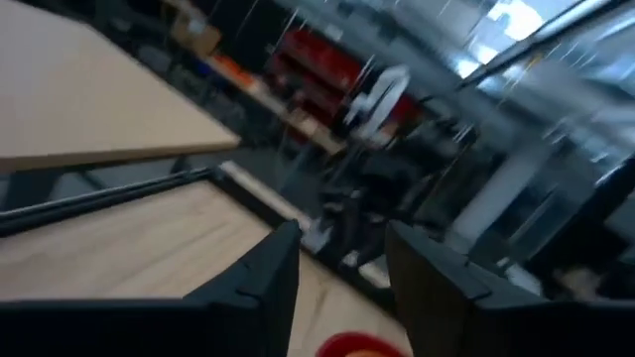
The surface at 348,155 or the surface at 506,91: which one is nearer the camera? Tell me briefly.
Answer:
Closer: the surface at 348,155
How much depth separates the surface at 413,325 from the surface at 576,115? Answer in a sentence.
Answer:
It's 12.5 feet farther away.
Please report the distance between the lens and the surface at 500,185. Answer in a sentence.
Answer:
It's about 13.9 feet away.
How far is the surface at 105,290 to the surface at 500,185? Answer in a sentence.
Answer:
They're about 15.3 feet apart.
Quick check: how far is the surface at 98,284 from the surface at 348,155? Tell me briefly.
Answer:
Roughly 9.5 feet.
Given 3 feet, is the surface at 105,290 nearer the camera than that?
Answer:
Yes.
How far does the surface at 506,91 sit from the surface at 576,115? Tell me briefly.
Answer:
approx 2.8 feet
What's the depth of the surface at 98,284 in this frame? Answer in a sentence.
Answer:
That's 1.3 feet.
